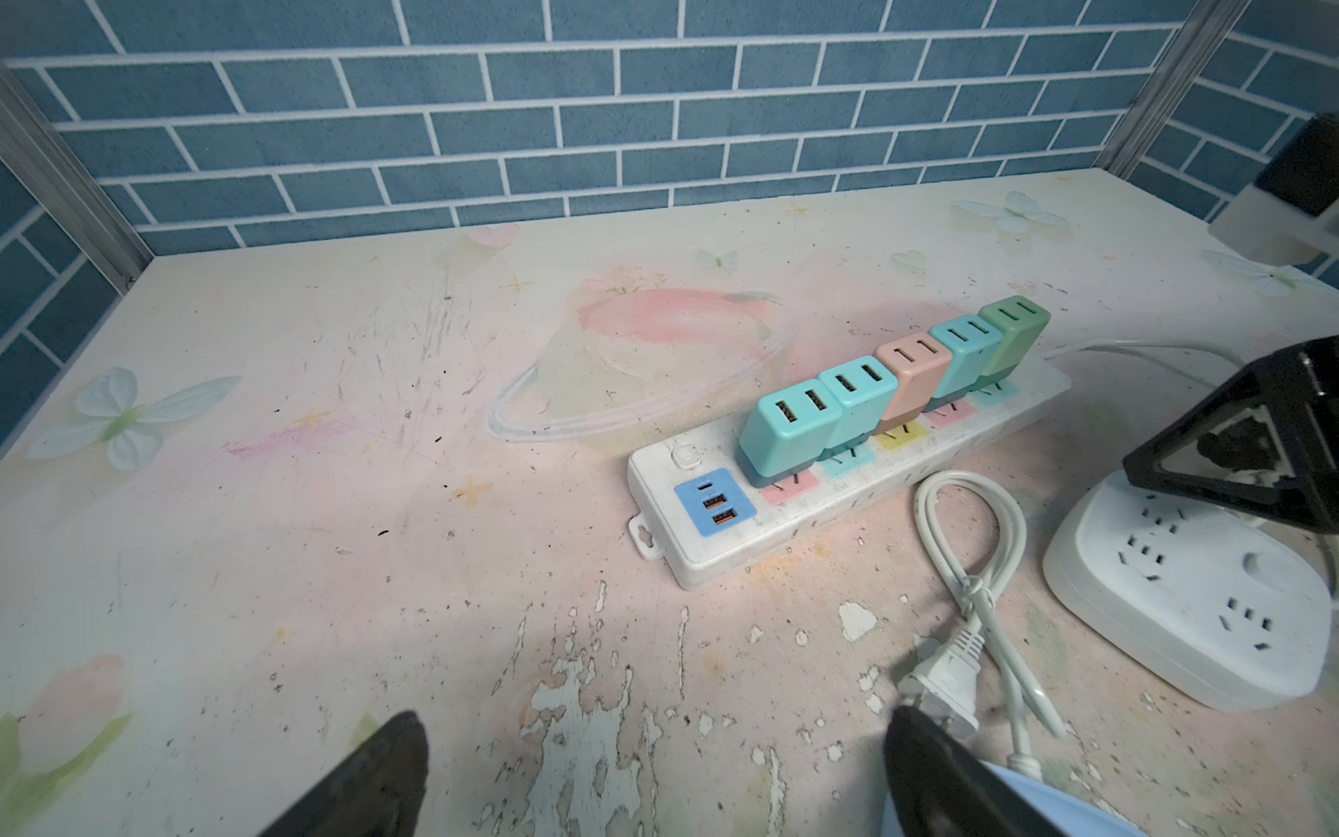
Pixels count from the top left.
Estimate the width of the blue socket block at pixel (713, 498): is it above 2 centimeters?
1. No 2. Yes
2
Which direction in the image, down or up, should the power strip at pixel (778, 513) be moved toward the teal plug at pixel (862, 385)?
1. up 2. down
1
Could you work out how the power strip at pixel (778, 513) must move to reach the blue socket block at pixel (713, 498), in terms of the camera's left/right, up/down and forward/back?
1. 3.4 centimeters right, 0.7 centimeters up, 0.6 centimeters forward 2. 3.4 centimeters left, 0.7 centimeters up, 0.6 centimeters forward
2
